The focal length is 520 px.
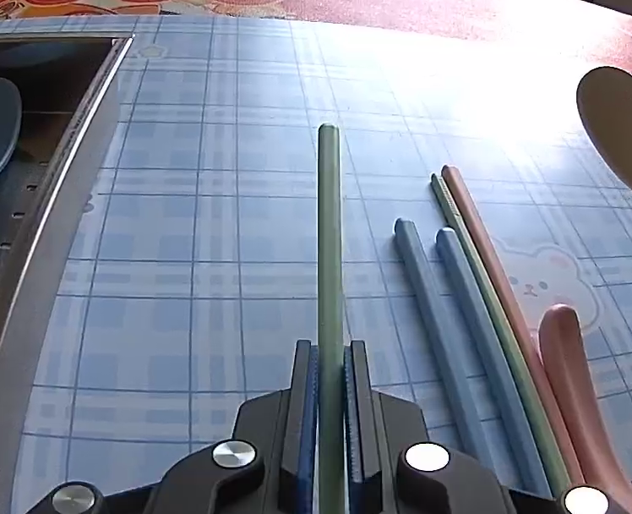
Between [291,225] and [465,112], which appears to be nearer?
[291,225]

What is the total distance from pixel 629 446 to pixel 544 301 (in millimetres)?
67

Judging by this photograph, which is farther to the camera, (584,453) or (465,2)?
(465,2)

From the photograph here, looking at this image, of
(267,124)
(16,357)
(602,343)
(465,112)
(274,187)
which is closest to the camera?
(16,357)

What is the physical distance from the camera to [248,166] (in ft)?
0.708

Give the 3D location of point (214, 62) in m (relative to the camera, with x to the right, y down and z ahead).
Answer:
(-0.057, -0.108, 0.273)

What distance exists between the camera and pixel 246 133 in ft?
0.761

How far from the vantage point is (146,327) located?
157 millimetres

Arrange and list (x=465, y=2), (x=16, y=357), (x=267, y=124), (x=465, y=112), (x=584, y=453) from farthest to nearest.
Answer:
(x=465, y=2)
(x=465, y=112)
(x=267, y=124)
(x=584, y=453)
(x=16, y=357)

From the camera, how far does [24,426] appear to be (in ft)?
0.416

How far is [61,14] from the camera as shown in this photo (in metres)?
0.299

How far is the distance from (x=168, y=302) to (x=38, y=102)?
0.132 meters

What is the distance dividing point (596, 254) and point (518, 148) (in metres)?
0.077

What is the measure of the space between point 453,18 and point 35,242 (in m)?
0.370

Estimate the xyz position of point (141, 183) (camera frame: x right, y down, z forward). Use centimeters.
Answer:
(-7.0, -2.9, 20.0)

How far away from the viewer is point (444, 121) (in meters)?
0.265

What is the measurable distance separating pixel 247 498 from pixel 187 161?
0.165 meters

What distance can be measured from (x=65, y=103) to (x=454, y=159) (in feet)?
0.618

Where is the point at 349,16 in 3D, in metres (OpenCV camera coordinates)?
(0.024, -0.173, 0.347)

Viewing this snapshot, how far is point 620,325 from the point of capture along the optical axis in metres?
0.184

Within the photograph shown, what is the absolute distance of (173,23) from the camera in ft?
0.985

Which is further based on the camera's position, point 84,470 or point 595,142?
point 595,142

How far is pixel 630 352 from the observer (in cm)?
17.6
